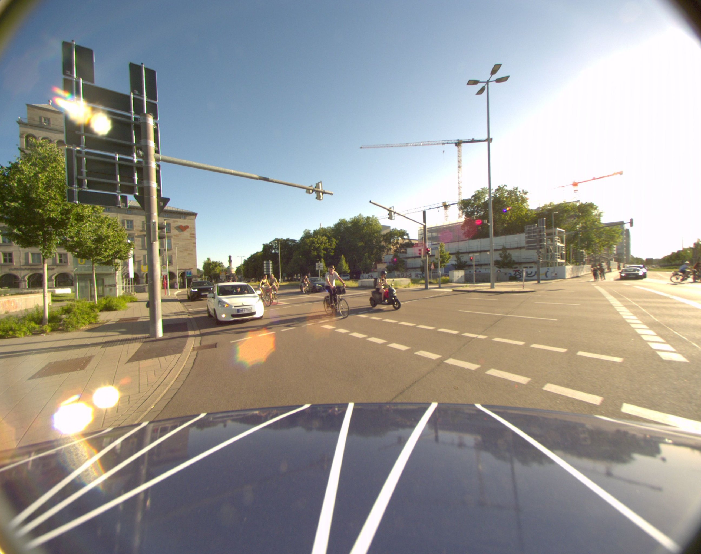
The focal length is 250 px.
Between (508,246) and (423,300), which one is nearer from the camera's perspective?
(423,300)

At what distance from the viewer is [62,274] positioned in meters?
54.4

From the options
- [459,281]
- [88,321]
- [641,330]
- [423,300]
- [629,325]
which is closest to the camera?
[641,330]

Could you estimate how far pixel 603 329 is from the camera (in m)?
6.20

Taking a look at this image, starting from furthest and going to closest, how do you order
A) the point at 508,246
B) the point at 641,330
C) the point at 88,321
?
the point at 508,246
the point at 88,321
the point at 641,330

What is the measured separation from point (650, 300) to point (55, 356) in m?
19.8

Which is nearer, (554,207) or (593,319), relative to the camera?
(593,319)

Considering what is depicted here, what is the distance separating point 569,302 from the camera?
10671 mm

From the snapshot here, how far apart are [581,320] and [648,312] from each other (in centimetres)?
294

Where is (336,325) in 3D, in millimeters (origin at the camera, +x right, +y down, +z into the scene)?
(-500, 1492, 8010)

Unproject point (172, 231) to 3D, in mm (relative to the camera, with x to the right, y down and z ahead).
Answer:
(-46091, -12479, 63378)

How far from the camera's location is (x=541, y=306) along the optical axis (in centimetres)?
1009

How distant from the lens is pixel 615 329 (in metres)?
6.07

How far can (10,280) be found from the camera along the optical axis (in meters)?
48.7

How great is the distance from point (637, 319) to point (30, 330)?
18.2m

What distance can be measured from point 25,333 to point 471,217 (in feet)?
228

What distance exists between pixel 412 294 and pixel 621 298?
9.76 metres

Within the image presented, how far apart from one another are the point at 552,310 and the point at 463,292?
7.30 m

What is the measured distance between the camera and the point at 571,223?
57.8 m

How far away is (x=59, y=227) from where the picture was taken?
8440mm

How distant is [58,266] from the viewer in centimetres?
5178

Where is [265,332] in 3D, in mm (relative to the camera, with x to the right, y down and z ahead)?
(-2676, 1643, 7664)

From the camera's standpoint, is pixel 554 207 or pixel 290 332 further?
pixel 554 207
